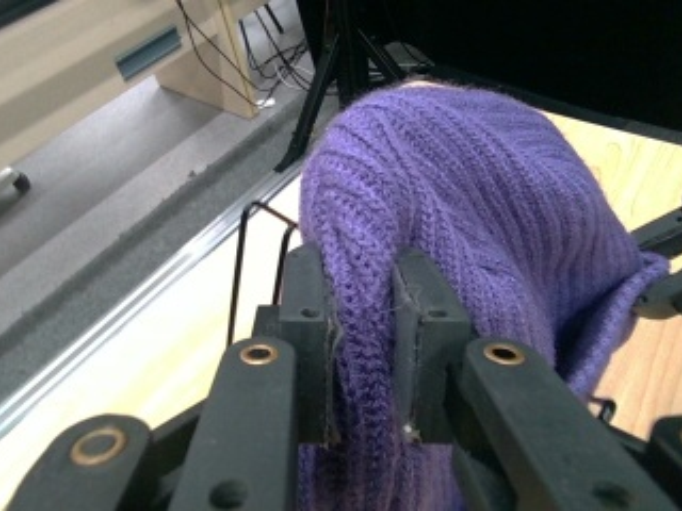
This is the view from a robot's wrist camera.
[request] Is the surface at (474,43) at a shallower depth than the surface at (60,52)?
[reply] nope
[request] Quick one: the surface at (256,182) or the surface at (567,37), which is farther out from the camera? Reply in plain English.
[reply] Looks like the surface at (256,182).
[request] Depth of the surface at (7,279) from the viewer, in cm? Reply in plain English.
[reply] Looks like 125.8 cm.
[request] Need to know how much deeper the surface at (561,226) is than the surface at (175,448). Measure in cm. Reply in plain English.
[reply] By about 9.1 cm.
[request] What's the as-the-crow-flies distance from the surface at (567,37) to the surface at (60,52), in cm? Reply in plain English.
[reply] Close to 124.0 cm.
